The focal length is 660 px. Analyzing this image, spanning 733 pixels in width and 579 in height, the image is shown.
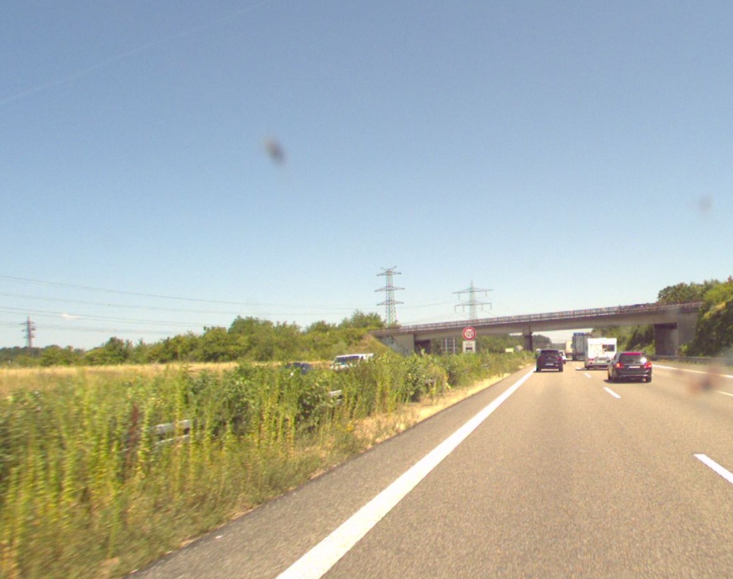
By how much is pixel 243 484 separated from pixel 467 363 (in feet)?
90.3

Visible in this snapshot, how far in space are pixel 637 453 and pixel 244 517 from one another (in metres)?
5.42

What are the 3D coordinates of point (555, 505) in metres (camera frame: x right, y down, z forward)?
(1.83, 2.07, 6.08)

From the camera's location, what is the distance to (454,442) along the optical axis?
1107cm

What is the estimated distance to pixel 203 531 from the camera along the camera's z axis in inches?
241

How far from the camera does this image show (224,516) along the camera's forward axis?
6.48m

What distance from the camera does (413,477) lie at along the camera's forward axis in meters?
8.09

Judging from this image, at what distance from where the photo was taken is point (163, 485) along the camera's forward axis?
694 cm

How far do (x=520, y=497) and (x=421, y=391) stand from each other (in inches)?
553

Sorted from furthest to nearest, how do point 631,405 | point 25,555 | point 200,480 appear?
point 631,405
point 200,480
point 25,555

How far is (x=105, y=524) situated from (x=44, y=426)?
1.11m

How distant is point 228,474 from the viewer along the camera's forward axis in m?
7.50

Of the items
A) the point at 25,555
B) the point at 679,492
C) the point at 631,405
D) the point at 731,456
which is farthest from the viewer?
the point at 631,405

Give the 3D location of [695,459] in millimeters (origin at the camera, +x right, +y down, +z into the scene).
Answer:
(4387, 2243, 7992)

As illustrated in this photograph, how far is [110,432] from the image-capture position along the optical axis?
681 centimetres

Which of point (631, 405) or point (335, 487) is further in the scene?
point (631, 405)

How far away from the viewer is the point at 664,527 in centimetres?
511

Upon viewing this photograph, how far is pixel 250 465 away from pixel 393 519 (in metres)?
3.05

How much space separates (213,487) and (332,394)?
6981 mm

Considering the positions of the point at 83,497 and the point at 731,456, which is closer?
the point at 83,497

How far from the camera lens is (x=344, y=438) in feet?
33.7

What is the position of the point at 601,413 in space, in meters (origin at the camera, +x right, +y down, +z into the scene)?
(5.66, 2.92, 15.02)

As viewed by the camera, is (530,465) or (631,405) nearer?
(530,465)
